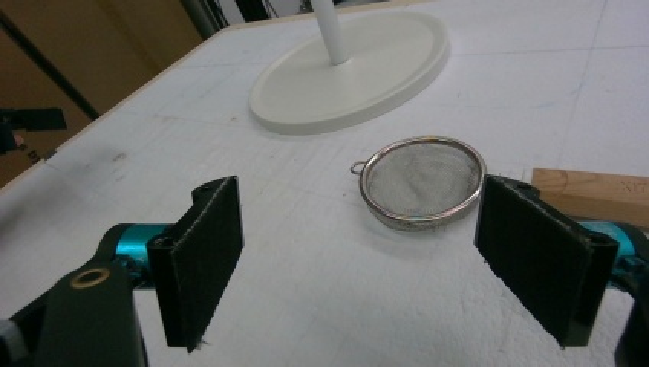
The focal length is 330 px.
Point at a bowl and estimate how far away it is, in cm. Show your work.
Position in the image: (423, 181)
Endpoints: (367, 206), (480, 157)
Apparent size = sqrt((480 - 367)^2 + (206 - 157)^2) = 123 px
Actual size: about 7.0 cm
Depth = focal length * actual size / apparent size = 330 * 7.0 / 123 = 18.8 cm
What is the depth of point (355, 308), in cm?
16.1
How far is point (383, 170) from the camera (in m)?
0.219
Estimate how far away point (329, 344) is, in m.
0.153
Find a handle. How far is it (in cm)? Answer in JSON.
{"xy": [590, 187], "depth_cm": 14.3}
